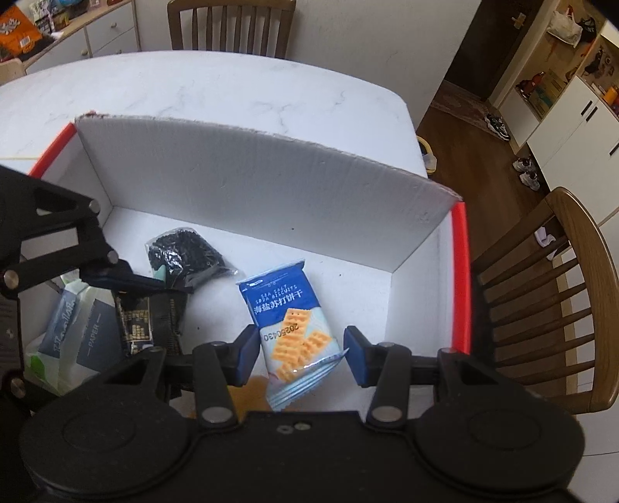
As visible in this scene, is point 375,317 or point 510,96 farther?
point 510,96

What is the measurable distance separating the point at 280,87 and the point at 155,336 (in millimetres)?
364

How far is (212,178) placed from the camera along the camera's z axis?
184 mm

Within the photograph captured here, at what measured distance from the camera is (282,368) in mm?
131

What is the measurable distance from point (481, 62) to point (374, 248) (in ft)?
9.429

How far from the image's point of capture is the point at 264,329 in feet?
0.480

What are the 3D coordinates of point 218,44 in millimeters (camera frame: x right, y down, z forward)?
(-326, -833, 819)

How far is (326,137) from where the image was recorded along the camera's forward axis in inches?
12.35

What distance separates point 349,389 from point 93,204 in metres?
0.203

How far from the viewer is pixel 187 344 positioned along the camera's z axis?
194mm

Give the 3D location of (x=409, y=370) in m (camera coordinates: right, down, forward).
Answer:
(0.032, 0.032, 0.079)

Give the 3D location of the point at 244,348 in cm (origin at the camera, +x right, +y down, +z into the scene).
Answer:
(-2.4, 3.4, 11.1)

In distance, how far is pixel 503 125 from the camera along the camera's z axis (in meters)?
1.847

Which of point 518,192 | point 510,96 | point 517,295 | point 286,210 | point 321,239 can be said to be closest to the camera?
point 286,210

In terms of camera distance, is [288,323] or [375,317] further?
[375,317]

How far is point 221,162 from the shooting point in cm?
17.0

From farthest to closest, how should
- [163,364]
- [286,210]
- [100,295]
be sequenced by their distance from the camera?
[286,210] > [100,295] > [163,364]

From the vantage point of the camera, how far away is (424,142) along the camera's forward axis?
110.5 cm

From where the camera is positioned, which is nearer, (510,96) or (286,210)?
(286,210)

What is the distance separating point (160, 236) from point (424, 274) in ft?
0.621

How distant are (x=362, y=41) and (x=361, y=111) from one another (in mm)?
766

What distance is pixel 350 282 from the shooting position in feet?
0.771

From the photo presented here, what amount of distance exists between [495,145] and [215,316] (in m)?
2.490
